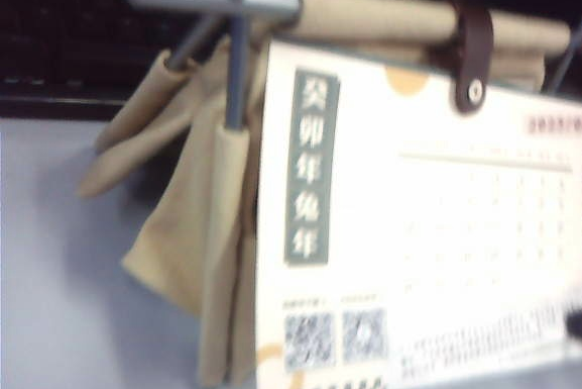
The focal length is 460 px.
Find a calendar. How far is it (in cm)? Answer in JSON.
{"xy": [425, 252], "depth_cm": 17.5}
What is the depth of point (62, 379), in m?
0.18
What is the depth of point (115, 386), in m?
0.19
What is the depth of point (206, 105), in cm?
15.0
